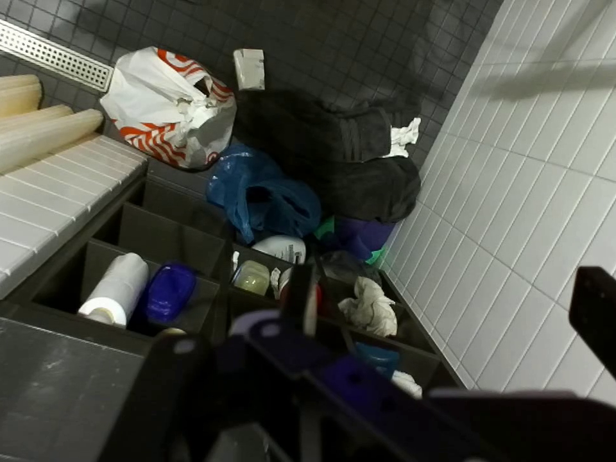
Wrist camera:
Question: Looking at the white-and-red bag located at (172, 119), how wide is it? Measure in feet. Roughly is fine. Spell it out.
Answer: one foot

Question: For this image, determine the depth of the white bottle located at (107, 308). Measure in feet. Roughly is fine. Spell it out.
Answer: two feet

